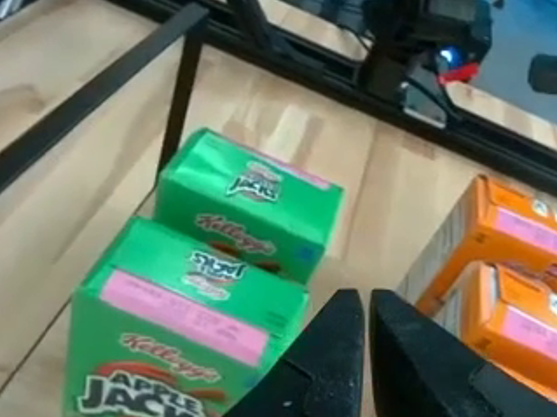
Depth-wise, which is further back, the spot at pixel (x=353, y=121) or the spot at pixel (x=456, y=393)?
the spot at pixel (x=353, y=121)
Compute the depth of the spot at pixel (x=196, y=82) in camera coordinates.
58.3cm
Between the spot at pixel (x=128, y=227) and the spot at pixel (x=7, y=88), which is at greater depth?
the spot at pixel (x=7, y=88)
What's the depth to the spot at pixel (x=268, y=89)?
61.4cm
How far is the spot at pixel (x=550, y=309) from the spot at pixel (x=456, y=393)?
19.5cm
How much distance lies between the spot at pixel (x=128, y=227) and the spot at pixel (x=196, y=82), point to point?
39.9cm
